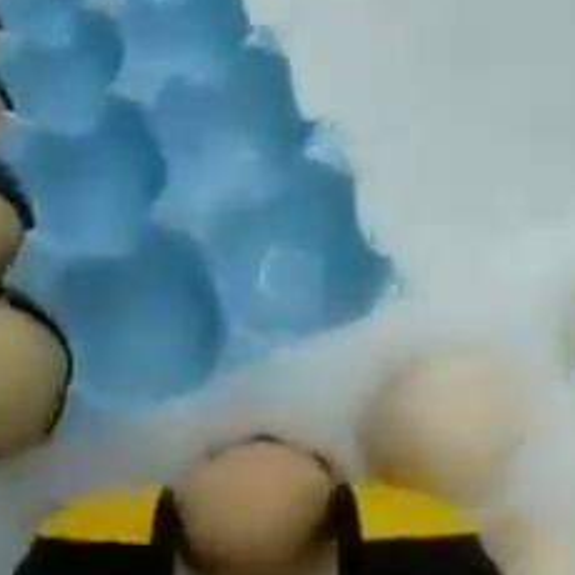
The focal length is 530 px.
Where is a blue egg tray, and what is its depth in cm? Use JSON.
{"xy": [196, 243], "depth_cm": 14.5}
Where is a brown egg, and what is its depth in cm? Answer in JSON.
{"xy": [253, 501], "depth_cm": 10.3}
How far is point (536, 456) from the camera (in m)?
0.12
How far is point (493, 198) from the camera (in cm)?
17.3
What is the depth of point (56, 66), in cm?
18.1
